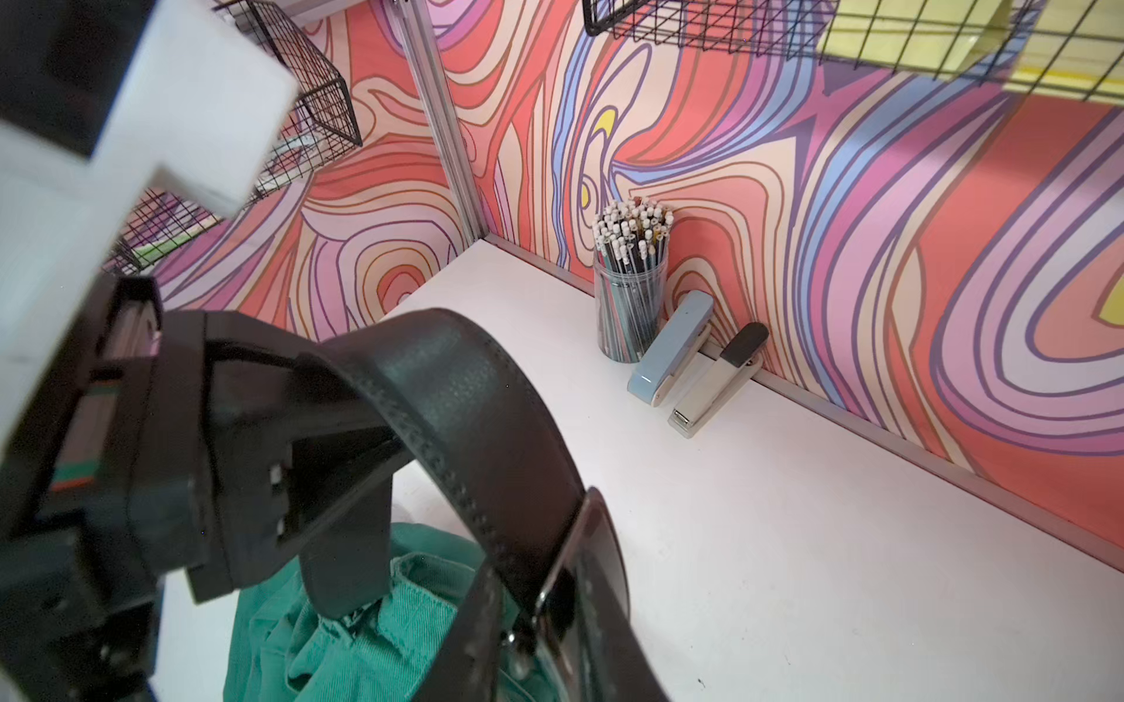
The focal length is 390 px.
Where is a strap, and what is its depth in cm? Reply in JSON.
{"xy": [423, 364], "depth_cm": 9.3}
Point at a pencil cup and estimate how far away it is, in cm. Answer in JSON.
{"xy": [626, 293], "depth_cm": 45.7}
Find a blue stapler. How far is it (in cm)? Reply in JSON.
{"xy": [685, 332], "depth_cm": 48.8}
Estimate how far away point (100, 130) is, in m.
0.064
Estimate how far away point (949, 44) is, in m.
0.137
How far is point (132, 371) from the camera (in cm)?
9.4
